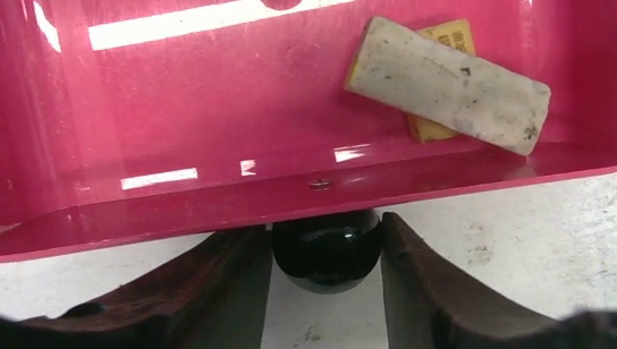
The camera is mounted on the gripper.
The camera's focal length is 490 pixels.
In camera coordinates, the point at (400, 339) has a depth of 0.092 m.
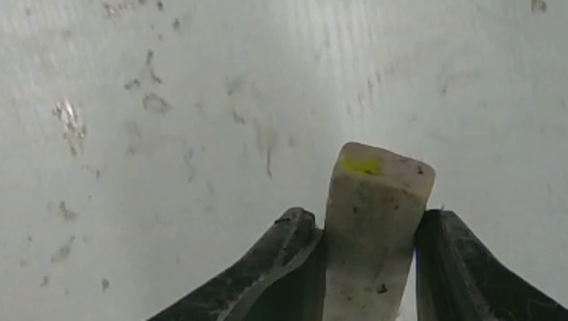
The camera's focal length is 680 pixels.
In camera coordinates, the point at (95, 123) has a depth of 0.274 m.
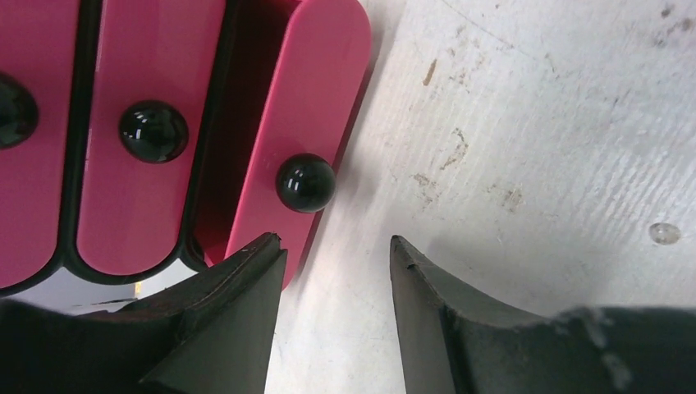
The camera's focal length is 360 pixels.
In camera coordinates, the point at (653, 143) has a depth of 0.109 m.
